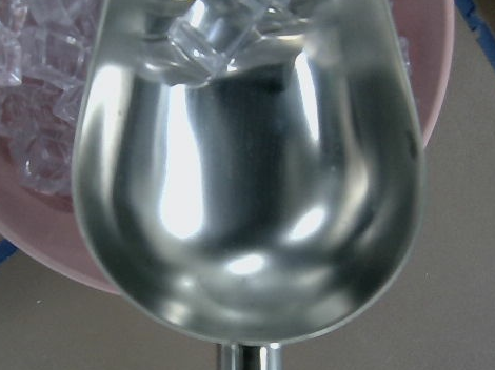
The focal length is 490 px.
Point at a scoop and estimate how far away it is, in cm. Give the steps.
Pixel: (248, 202)
Edges: (85, 239), (412, 239)
Size in pixels = 412 − 85 = 327 px
Real size ≈ 10.2 cm
Depth = focal length × real size / size in pixels = 490 × 10.2 / 327 = 15.3 cm
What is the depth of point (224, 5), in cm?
14.9
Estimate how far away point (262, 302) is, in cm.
13.2
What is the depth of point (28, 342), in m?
0.282
